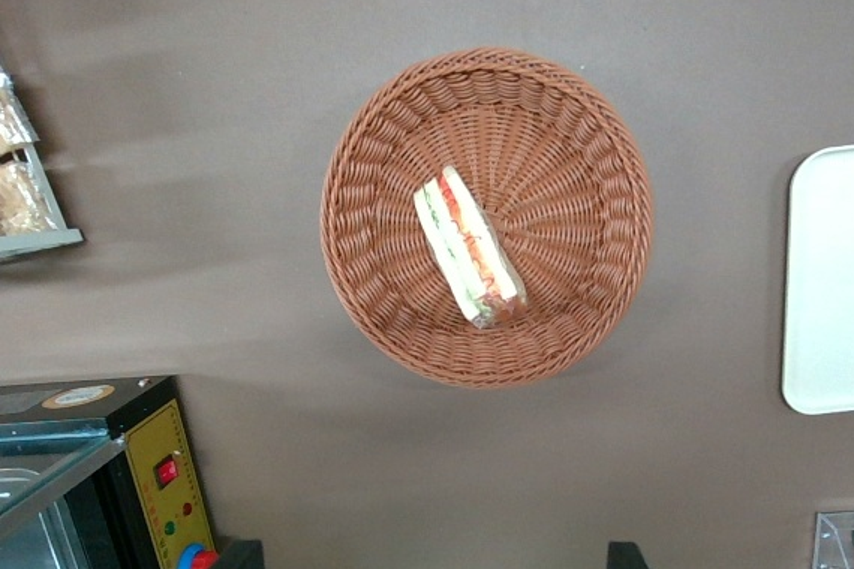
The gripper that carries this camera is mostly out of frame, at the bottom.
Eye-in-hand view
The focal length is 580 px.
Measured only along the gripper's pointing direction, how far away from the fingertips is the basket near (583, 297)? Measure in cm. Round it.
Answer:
41 cm forward.
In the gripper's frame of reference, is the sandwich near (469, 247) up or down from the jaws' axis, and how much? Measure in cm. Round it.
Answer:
It's 9 cm up in the gripper's frame.
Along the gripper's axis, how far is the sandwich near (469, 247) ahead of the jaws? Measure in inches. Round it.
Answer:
That'd be 13 in.
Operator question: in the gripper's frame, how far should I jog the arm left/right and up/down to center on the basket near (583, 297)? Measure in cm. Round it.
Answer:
Move 11 cm right and 5 cm up.
